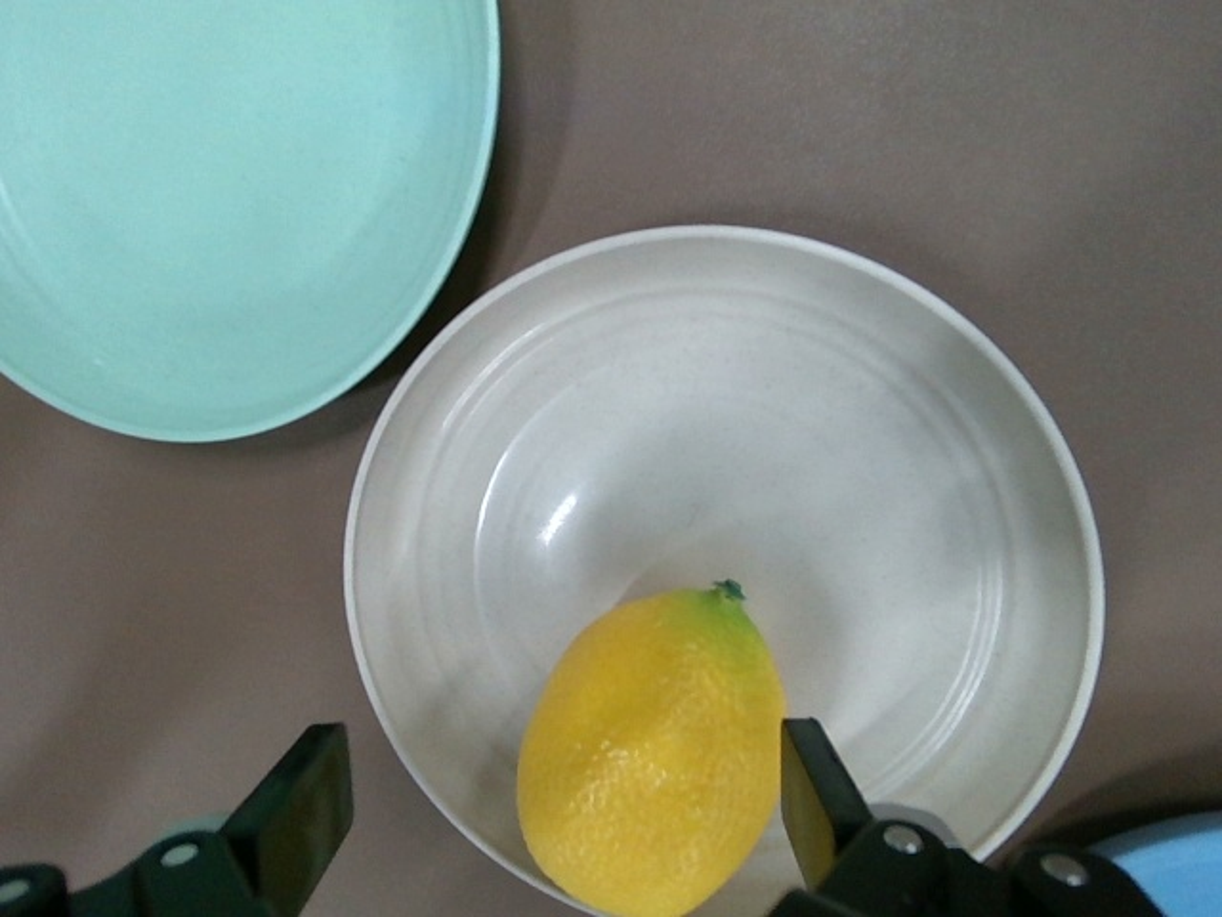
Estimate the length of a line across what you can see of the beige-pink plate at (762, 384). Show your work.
Actual size ≈ 19.0 cm
Edges: (346, 605), (1090, 508)
Apparent size = √((1090 - 346)² + (605 - 508)²) = 750 px
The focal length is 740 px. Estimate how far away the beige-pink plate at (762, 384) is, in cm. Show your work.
Distance from the camera = focal length · actual size / apparent size = 740 · 19.0 / 750 = 18.7 cm
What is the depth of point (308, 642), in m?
0.25
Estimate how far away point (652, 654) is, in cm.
16.9
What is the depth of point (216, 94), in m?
0.21
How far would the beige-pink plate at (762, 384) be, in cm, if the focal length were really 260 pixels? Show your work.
Distance from the camera = focal length · actual size / apparent size = 260 · 19.0 / 750 = 6.6 cm
